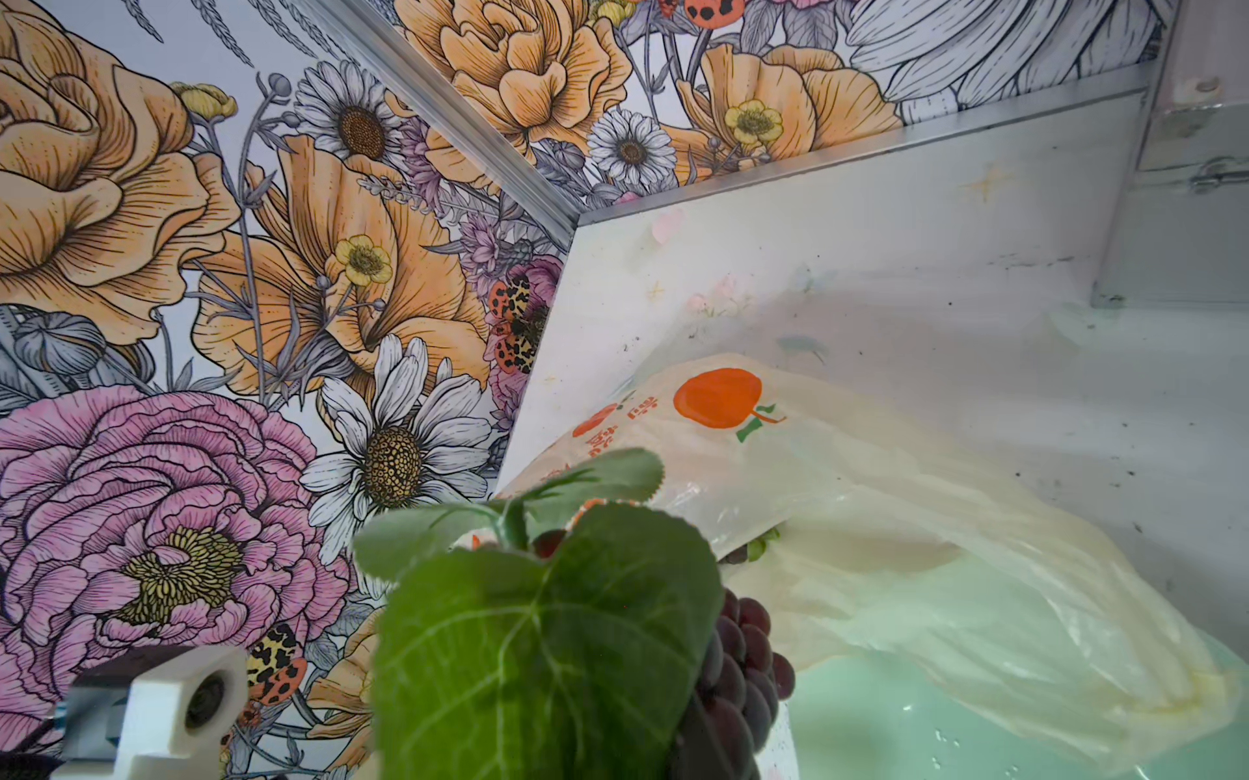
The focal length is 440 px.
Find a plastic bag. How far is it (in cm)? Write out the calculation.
Position in the image: (921, 561)
Edges: (839, 654), (957, 445)
Size in pixels = √((957 - 839)² + (654 - 445)²) = 240 px
Real size ≈ 13.6 cm
Distance from the camera = focal length · real size / size in pixels = 440 · 13.6 / 240 = 24.9 cm
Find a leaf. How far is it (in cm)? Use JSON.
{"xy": [813, 30], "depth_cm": 38.8}
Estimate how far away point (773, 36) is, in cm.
40.3
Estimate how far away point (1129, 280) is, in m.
0.27
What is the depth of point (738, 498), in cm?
23.7
